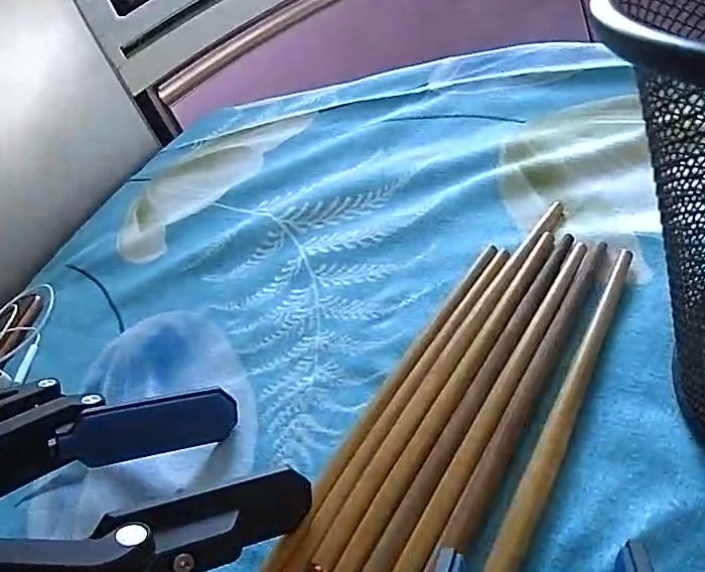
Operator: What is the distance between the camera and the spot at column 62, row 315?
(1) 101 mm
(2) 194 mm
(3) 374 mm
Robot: 3
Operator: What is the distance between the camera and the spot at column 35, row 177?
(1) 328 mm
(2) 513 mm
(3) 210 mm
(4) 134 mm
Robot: 2
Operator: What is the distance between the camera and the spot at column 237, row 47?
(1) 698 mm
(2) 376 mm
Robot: 1
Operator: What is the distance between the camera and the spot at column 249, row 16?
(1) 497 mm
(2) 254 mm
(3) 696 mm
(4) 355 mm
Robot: 3
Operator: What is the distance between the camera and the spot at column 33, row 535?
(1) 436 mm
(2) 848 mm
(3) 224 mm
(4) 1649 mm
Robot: 3
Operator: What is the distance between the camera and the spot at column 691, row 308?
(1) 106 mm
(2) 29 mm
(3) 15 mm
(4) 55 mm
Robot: 1
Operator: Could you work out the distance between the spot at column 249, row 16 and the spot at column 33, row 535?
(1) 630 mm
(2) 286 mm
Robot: 1
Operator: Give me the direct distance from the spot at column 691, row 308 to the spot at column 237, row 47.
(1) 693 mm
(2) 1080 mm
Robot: 1
